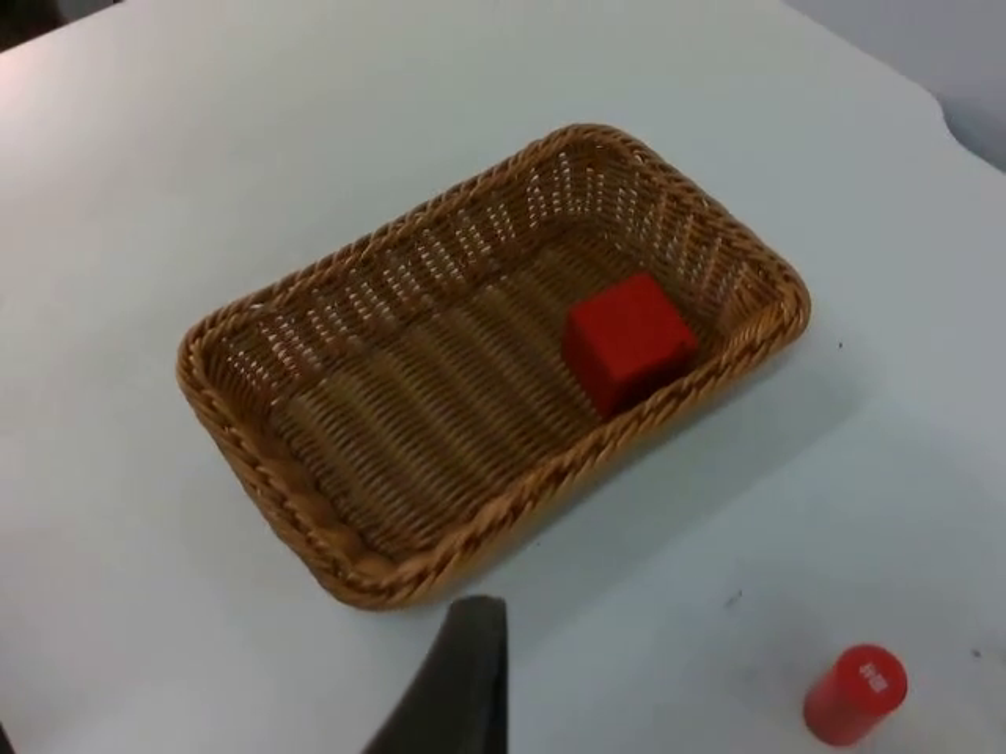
what sideways direction should the red cylinder move in to be centred in the image horizontally?
left

The red cube at (626, 338) doesn't move. Which way, right or left, does the red cylinder need to travel in the image to reach it?
left

Going from the red cube at (626, 338) to the basket at (389, 399), what are the camera-frame left/right, up/down and forward/back distances? Give it in cm.
left: 12 cm, down: 3 cm, forward: 5 cm

